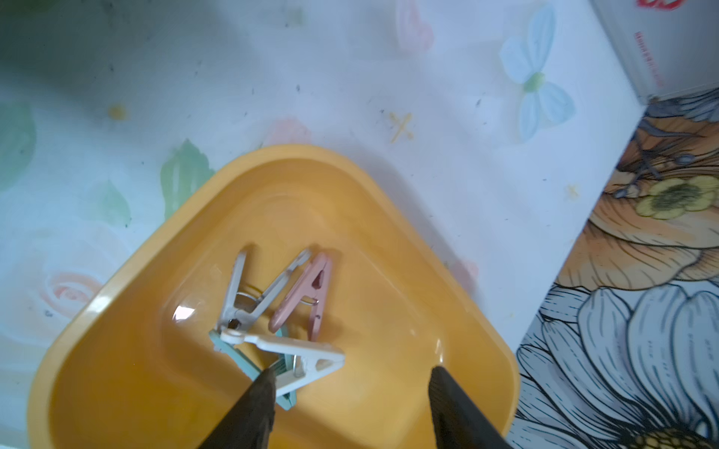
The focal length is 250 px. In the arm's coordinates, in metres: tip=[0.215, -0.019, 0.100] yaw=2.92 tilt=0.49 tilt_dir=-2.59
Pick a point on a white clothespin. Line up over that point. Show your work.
White clothespin: at (320, 357)
Where the gripper would land: (312, 300)
Offset right in the picture ≈ 0.002 m
Offset up in the picture ≈ -0.030 m
Picture right, in the arm's axes = (cos(yaw), sin(yaw)) = (cos(2.92), sin(2.92)) = (-0.976, 0.220)
Picture up, in the arm's axes = (-sin(yaw), cos(yaw)) = (-0.220, -0.976)
Move = offset right × picture right + offset up × picture up = 0.002 × (-0.976, 0.220) + (-0.030) × (-0.220, -0.976) = (0.005, 0.030) m
New position = tip + move = (0.215, -0.019) + (0.005, 0.030) = (0.220, 0.011) m
Length of the move = √(0.005² + 0.030²) = 0.030 m
Lined up before the move (within 0.02 m)? 0.030 ≥ 0.02, so no
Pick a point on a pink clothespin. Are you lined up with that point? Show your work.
Pink clothespin: at (311, 286)
Where the gripper would land: (312, 300)
Offset right in the picture ≈ -0.001 m
Offset up in the picture ≈ 0.009 m
Picture right, in the arm's axes = (cos(yaw), sin(yaw)) = (cos(2.92), sin(2.92)) = (-0.976, 0.220)
Picture up, in the arm's axes = (-sin(yaw), cos(yaw)) = (-0.220, -0.976)
Move = offset right × picture right + offset up × picture up = -0.001 × (-0.976, 0.220) + 0.009 × (-0.220, -0.976) = (-0.001, -0.009) m
New position = tip + move = (0.215, -0.019) + (-0.001, -0.009) = (0.214, -0.028) m
Length of the move = √((-0.001)² + (-0.009)²) = 0.009 m
Lined up (within 0.02 m)? 0.009 < 0.02, so yes
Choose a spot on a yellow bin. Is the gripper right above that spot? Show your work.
Yellow bin: at (170, 385)
Where the gripper would land: (312, 300)
Offset right in the picture ≈ -0.084 m
Offset up in the picture ≈ -0.040 m
Picture right, in the arm's axes = (cos(yaw), sin(yaw)) = (cos(2.92), sin(2.92)) = (-0.976, 0.220)
Picture up, in the arm's axes = (-sin(yaw), cos(yaw)) = (-0.220, -0.976)
Move = offset right × picture right + offset up × picture up = -0.084 × (-0.976, 0.220) + (-0.040) × (-0.220, -0.976) = (0.091, 0.021) m
New position = tip + move = (0.215, -0.019) + (0.091, 0.021) = (0.306, 0.002) m
Length of the move = √(0.091² + 0.021²) = 0.093 m
Lined up (within 0.02 m)? 0.093 ≥ 0.02, so no
